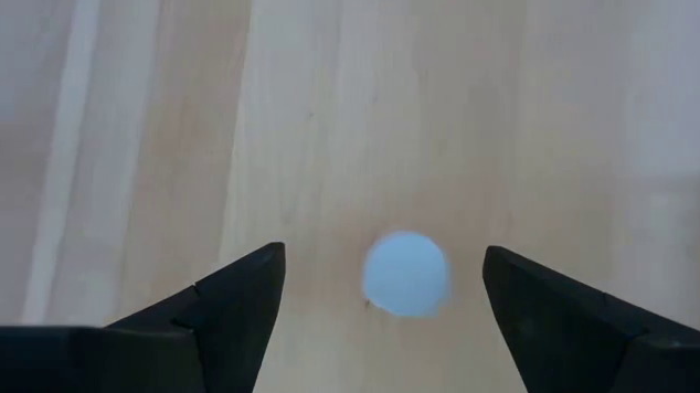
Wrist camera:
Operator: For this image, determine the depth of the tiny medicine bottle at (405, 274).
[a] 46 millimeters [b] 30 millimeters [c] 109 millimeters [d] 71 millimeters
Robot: [c]
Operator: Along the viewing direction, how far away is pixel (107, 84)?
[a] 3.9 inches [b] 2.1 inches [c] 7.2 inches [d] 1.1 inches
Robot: [c]
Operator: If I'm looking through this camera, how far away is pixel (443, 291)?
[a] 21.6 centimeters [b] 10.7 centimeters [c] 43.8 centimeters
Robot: [b]
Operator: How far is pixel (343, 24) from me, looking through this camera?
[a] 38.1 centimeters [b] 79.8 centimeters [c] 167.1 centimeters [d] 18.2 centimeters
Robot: [d]
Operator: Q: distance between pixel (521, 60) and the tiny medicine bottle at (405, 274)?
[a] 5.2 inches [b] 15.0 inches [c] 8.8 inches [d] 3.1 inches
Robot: [a]
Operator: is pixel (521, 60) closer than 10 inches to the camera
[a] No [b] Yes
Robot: [b]
